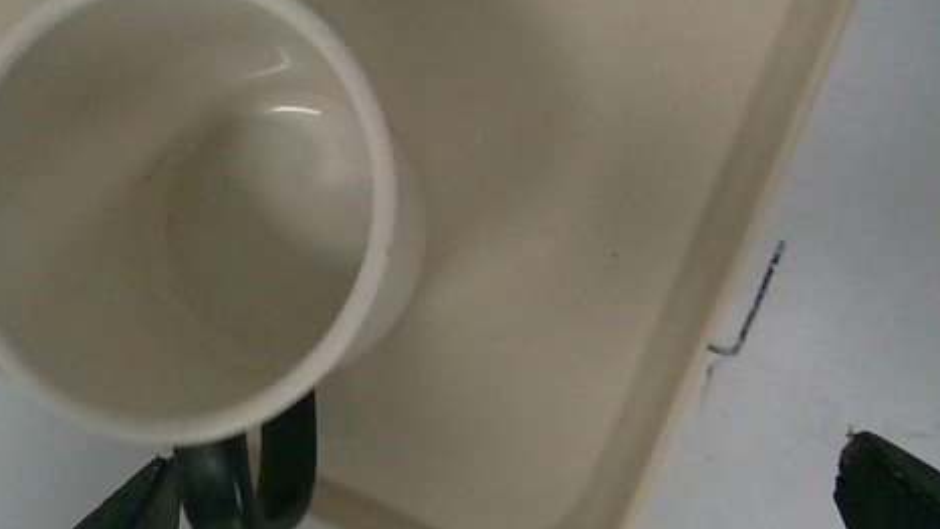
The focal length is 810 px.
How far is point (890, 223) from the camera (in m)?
0.221
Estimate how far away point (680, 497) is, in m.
0.226
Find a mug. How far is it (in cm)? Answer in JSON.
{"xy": [188, 202], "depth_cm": 24.3}
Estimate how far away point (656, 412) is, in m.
0.222
